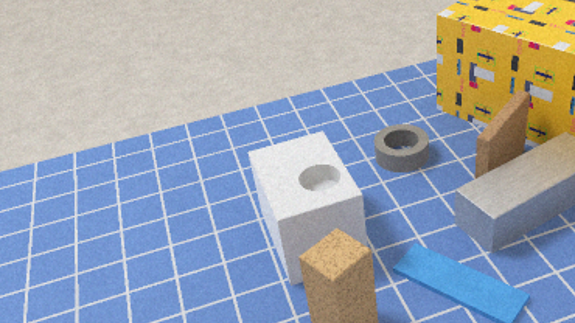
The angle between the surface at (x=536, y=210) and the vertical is 0 deg.
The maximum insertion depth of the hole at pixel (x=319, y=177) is 0.6 inches.
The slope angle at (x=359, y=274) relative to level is 90 deg.
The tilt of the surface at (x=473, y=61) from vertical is 0 deg.
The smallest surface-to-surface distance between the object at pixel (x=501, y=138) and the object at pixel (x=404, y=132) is 2.3 inches.
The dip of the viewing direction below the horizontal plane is 36 deg.
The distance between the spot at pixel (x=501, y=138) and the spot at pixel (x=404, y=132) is 4.2 inches.
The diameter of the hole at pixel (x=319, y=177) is 1.3 inches.
